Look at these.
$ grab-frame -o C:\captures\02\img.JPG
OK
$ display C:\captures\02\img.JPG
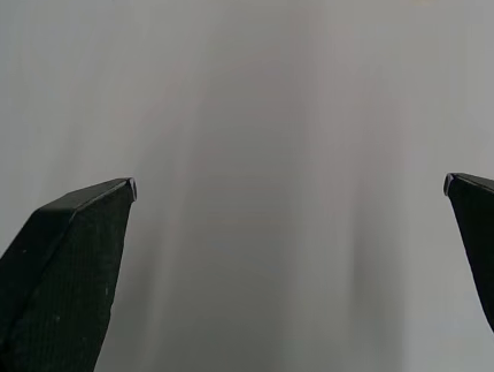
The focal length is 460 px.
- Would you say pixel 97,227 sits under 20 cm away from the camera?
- Yes
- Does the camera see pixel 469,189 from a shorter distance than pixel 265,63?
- Yes
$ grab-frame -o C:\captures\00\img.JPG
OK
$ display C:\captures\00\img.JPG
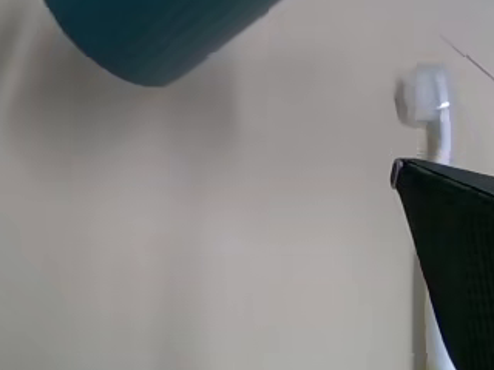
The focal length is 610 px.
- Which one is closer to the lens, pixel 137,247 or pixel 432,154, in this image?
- Pixel 137,247
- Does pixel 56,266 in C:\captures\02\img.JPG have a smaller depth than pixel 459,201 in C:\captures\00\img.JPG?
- Yes
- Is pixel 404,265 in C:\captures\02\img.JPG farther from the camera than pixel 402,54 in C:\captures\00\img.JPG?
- No
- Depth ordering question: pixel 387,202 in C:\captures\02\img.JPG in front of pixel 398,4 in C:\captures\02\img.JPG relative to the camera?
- Yes
